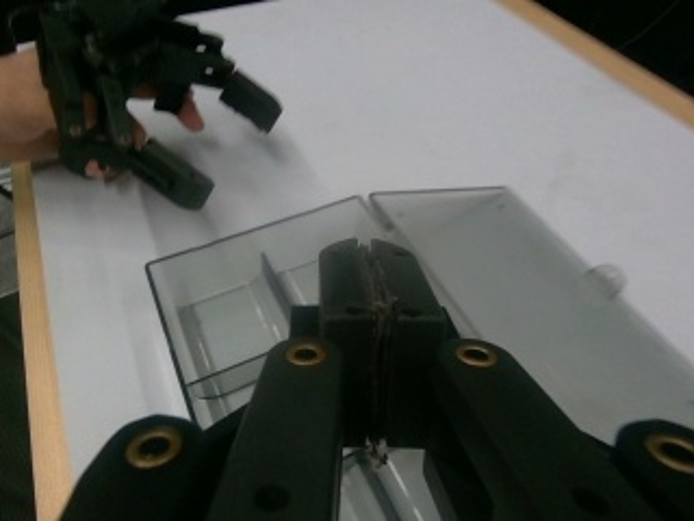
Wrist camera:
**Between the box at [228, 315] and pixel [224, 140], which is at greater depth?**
pixel [224, 140]

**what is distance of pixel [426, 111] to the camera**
40.2 centimeters

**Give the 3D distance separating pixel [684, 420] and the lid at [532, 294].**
9.4 centimeters

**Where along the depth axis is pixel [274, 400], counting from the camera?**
6.4 centimeters

